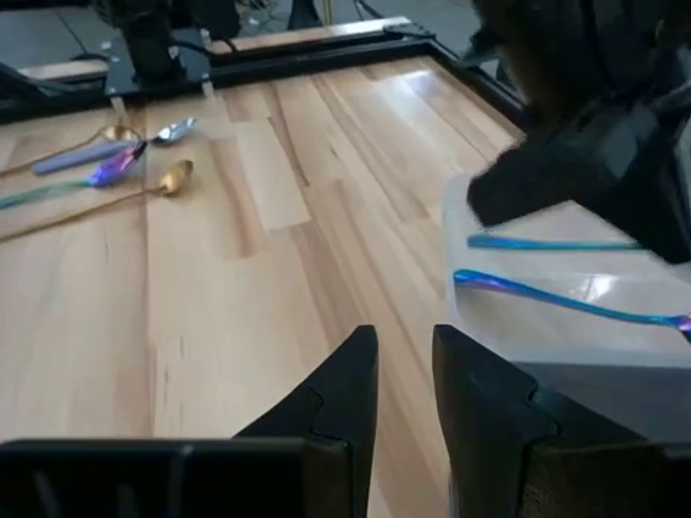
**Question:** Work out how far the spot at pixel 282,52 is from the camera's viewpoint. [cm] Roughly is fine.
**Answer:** The camera is 66cm from the spot at pixel 282,52.

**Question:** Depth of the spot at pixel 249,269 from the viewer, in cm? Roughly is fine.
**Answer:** It's about 36cm away.

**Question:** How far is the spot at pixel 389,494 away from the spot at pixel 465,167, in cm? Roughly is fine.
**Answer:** Somewhere around 32cm.

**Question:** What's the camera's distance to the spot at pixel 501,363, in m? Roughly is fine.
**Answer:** Approximately 0.08m.

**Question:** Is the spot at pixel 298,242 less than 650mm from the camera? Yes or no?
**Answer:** Yes

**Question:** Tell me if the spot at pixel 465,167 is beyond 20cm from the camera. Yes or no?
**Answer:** Yes

